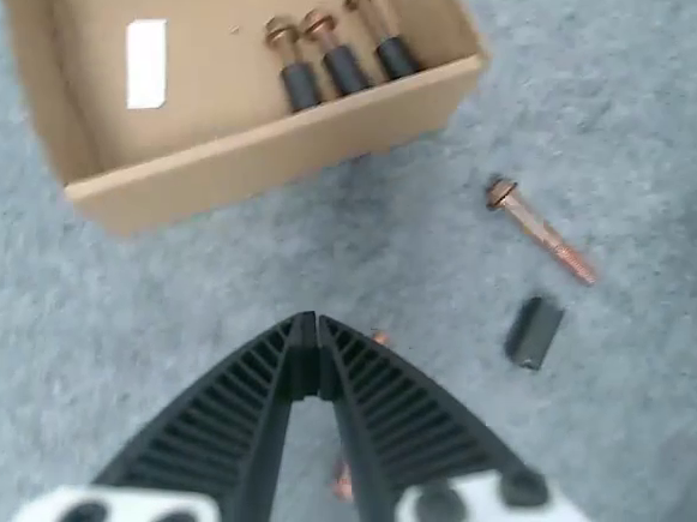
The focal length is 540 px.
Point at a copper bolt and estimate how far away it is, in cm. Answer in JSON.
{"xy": [504, 197], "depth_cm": 28.7}
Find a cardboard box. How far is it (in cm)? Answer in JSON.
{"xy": [224, 141], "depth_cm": 22.2}
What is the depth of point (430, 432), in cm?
9.1
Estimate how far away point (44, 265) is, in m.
0.27
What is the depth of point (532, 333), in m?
0.27
